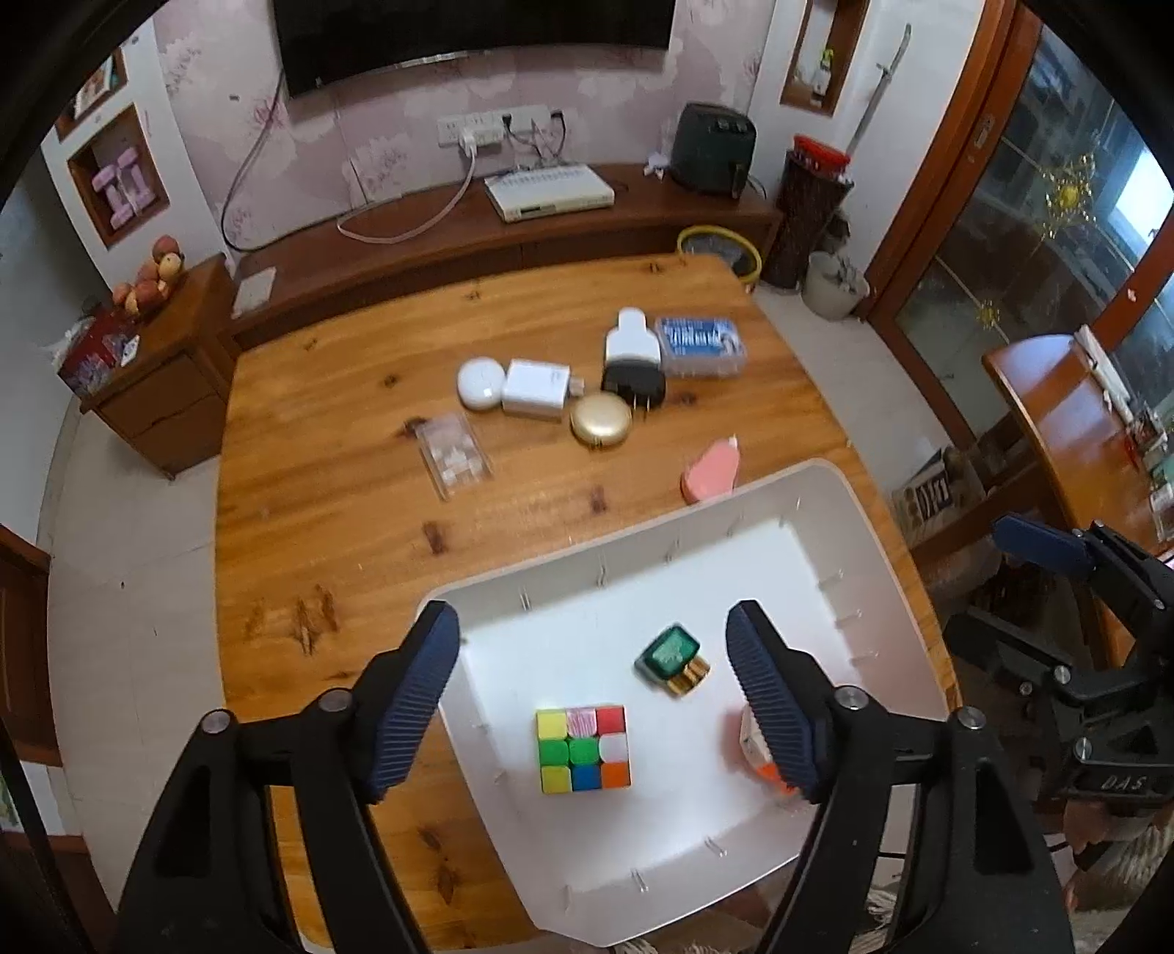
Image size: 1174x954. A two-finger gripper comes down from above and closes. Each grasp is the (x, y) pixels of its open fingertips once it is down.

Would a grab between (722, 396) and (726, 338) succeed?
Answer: No

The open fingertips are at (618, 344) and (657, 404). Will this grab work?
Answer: No

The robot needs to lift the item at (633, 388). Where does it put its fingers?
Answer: [[591, 360], [674, 387]]

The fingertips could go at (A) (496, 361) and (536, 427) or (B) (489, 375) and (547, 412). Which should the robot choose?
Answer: A

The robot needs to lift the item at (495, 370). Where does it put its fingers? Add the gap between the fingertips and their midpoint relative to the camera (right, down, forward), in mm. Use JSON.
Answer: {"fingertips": [[500, 431], [536, 359]], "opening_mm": 90, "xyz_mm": [-65, -90, 405]}

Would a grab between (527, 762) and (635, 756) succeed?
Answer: Yes

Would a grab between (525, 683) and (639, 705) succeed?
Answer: No

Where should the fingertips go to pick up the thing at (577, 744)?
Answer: [[524, 748], [637, 740]]

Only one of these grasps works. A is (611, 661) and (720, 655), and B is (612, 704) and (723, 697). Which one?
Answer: A

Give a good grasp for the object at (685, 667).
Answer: [[638, 633], [702, 693]]

